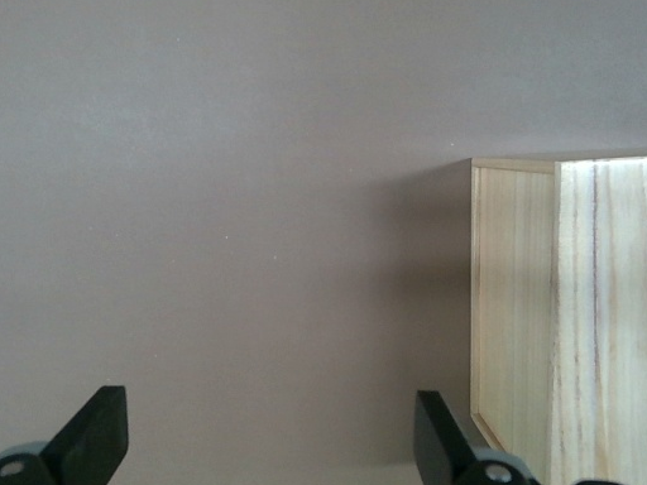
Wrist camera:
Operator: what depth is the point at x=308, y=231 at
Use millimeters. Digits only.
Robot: 616
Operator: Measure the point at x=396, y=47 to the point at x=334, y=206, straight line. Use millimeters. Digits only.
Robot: 204
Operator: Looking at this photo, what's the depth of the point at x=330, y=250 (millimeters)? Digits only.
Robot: 621
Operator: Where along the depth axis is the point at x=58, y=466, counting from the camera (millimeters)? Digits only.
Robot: 112
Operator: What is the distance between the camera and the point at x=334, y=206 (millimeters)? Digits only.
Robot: 612
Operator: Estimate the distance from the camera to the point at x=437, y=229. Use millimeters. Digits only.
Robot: 623
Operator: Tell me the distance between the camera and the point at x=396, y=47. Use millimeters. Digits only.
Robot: 582
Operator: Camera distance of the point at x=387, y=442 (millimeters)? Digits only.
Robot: 671
